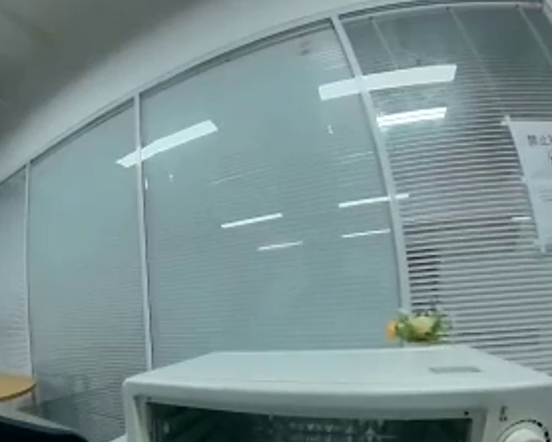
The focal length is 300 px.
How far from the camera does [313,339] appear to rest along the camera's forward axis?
3.601 feet

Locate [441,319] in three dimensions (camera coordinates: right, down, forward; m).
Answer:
(0.481, 0.246, 0.842)

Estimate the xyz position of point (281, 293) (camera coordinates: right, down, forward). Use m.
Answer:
(0.030, 0.274, 1.170)

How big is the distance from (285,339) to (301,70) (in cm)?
113.4

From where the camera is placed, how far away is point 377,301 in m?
1.085

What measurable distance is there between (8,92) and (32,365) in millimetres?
2587

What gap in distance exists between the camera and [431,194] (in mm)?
1132

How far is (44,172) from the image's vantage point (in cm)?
176.6

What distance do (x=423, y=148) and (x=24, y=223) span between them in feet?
7.824

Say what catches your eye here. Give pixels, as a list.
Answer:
- oven [357,425]

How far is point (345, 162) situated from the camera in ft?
4.064

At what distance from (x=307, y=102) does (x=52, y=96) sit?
1.908 m

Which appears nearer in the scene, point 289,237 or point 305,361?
point 305,361

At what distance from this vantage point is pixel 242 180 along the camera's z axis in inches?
52.46

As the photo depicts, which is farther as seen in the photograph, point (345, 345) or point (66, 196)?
point (66, 196)

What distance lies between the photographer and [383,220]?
1.151m

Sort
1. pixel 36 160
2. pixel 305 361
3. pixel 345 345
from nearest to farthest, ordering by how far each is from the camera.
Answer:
pixel 305 361
pixel 345 345
pixel 36 160

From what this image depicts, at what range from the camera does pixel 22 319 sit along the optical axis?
5.007 feet
